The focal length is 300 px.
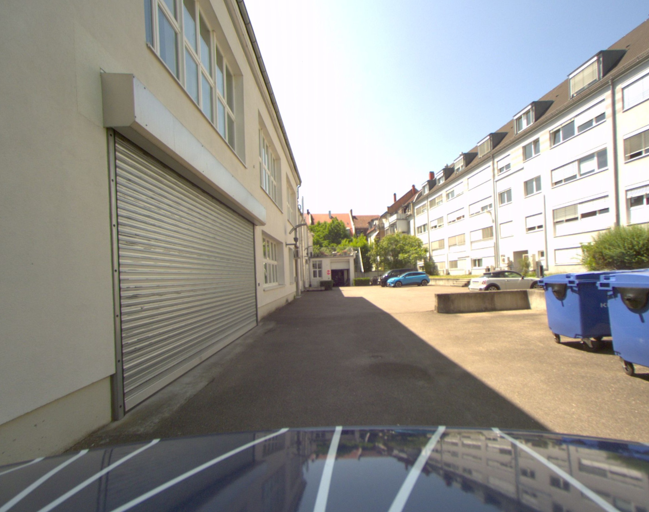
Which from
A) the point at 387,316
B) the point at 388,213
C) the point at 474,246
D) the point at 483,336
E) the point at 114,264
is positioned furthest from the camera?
the point at 388,213

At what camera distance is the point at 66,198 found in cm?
303

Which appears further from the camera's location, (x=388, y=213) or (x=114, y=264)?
(x=388, y=213)

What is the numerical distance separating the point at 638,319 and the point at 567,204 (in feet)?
77.4

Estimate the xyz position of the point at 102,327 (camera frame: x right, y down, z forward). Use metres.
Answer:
(-2.33, 0.76, 3.31)

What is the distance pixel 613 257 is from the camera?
44.3 feet

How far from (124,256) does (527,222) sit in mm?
29659

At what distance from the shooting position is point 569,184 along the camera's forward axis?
70.1ft

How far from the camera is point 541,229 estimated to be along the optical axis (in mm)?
24232

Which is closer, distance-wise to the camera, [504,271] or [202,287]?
[202,287]

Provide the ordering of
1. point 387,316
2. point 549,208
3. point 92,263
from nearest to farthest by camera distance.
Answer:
point 92,263
point 387,316
point 549,208

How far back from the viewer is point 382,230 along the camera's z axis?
67658 millimetres

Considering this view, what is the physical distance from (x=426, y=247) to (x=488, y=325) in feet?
128

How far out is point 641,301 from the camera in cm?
326

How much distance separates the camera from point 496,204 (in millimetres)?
29562

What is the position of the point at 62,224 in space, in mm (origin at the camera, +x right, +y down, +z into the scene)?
(-2411, -278, 2974)

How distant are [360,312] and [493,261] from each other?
24.4m

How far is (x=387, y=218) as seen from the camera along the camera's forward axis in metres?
66.6

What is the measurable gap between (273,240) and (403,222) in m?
43.8

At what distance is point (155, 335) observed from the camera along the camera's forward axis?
423 centimetres

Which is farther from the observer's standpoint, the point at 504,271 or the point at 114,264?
the point at 504,271

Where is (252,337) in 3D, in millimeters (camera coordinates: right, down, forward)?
(-2003, 2303, 8553)

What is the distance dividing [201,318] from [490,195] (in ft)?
106
